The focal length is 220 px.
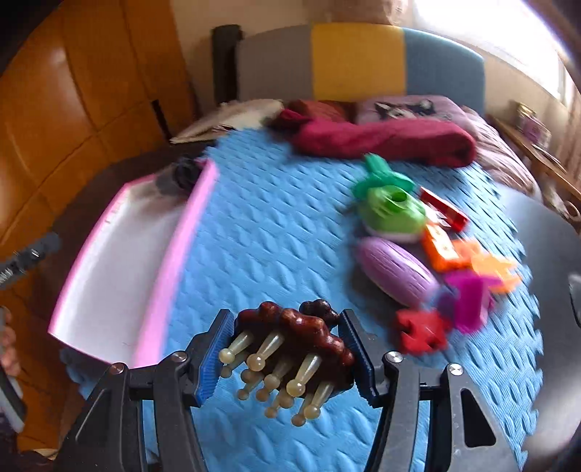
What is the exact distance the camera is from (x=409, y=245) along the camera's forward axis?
0.202 m

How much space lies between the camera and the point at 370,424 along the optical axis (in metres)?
0.113

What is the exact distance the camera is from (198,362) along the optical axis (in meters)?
0.073

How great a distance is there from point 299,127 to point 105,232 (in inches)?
15.23

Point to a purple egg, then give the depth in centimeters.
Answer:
(394, 276), 15.6 centimeters

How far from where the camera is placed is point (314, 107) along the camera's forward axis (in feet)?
1.718

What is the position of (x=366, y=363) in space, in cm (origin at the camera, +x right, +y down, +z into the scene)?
(3.1, 4.2, 7.4)

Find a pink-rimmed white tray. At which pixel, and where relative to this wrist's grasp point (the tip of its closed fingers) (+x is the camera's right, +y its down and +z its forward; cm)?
(170,268), offset (-10.8, -2.2, 5.9)

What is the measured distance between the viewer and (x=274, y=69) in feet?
2.385

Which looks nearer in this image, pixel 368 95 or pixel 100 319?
pixel 100 319

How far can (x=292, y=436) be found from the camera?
115mm

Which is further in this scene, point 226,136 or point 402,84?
point 402,84

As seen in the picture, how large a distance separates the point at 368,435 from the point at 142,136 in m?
1.373

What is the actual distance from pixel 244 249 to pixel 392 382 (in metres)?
0.186

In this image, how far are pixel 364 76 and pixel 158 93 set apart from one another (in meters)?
1.090

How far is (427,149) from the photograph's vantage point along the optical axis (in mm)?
262

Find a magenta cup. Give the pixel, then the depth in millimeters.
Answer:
(468, 299), 129 millimeters

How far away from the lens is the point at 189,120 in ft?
3.863

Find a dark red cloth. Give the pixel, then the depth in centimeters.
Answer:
[385, 139], 28.6 centimeters

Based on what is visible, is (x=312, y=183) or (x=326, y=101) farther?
(x=326, y=101)

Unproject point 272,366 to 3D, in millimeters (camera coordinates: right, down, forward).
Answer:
(-6, 51, 92)

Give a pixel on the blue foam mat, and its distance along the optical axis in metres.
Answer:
[261, 232], 0.237 metres
